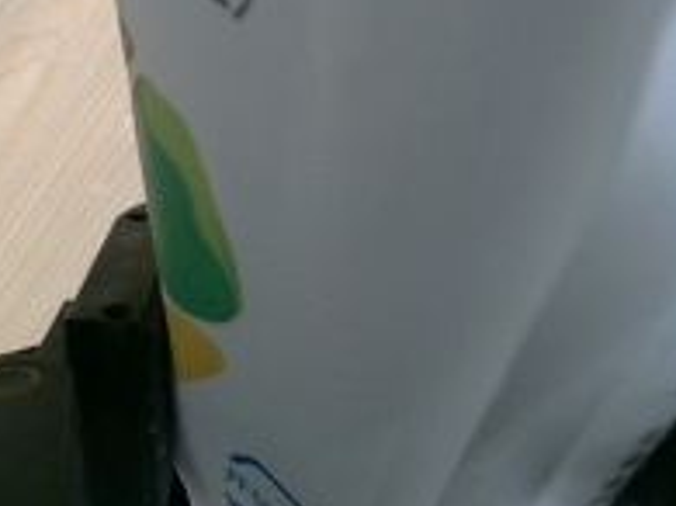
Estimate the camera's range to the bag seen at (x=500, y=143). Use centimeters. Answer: 5 centimeters
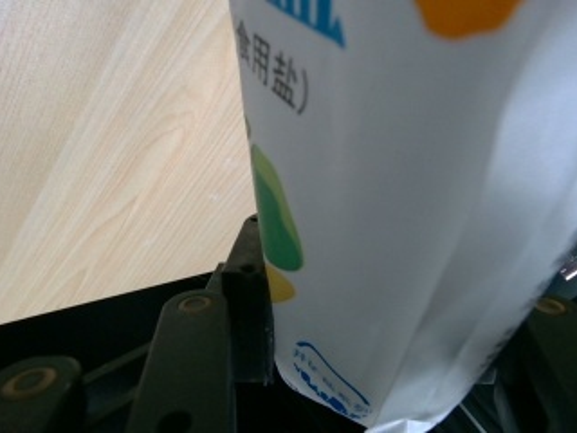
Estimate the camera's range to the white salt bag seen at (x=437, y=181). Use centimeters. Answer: 5 centimeters
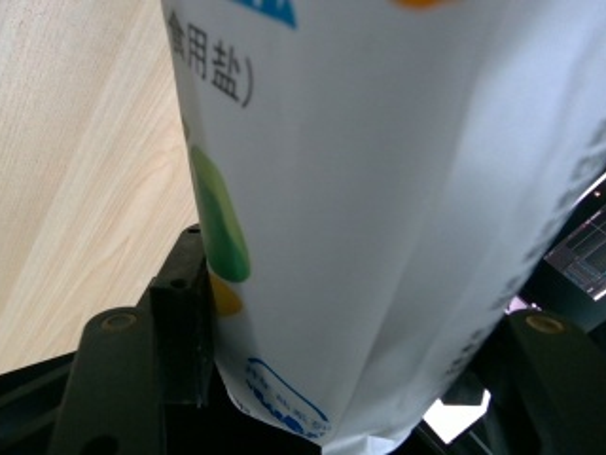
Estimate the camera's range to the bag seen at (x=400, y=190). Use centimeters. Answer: 5 centimeters
